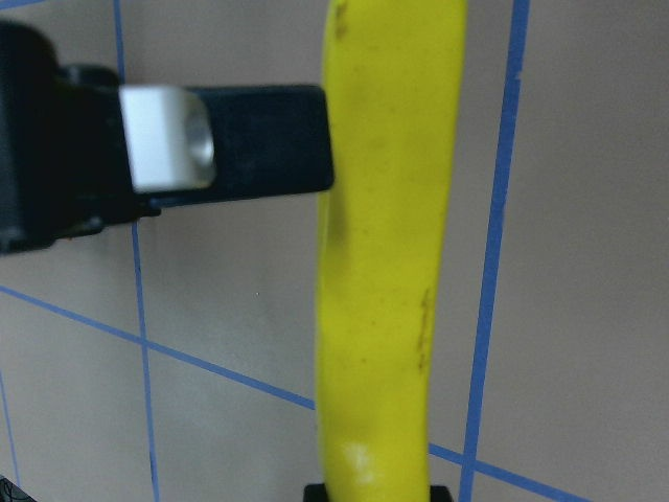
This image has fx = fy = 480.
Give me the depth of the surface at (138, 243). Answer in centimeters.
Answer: The depth is 54.8 centimeters.
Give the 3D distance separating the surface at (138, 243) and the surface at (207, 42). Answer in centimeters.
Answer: It's about 23.8 centimeters.
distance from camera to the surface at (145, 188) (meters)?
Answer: About 0.083 meters from the camera.
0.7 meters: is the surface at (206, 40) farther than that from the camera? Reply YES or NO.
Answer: NO
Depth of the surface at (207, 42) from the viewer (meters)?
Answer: Approximately 0.437 meters.
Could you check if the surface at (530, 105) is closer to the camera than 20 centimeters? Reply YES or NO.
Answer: NO
